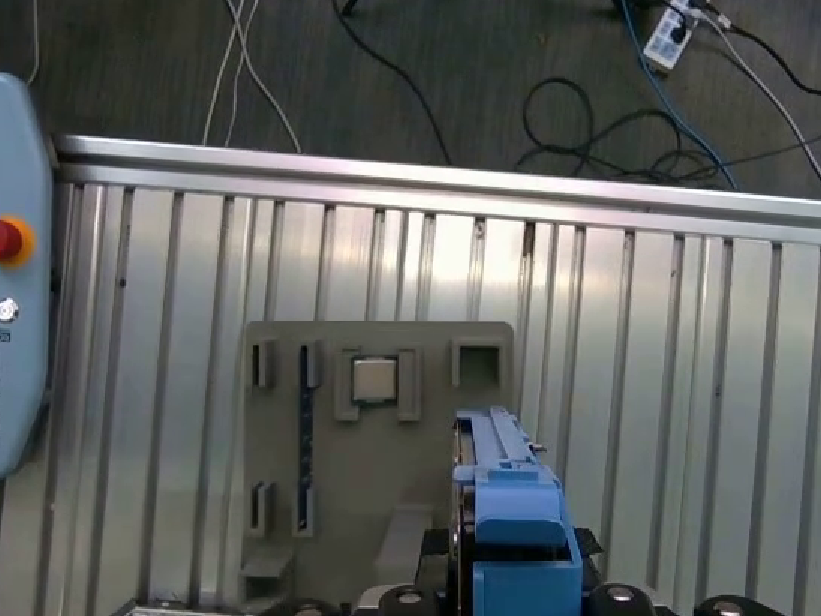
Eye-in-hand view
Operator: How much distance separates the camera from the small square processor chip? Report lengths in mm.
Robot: 452 mm.
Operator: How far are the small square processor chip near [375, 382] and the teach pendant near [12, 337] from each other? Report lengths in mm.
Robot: 265 mm.
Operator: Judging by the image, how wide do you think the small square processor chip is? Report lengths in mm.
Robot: 33 mm.
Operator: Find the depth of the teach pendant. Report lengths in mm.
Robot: 428 mm.
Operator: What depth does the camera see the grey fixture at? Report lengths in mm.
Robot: 459 mm.
